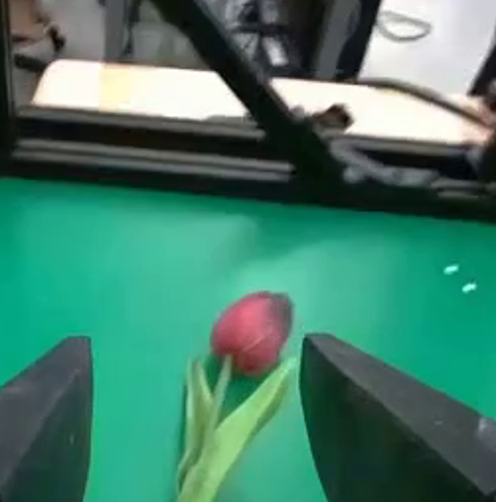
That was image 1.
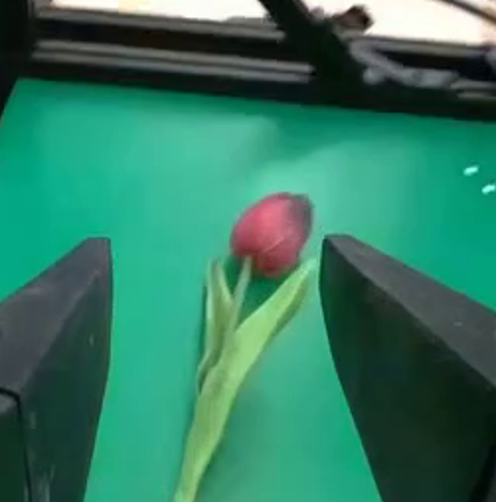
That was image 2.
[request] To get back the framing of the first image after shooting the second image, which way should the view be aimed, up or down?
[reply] up
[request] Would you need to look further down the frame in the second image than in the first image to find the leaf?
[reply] no
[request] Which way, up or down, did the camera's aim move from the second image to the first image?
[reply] up
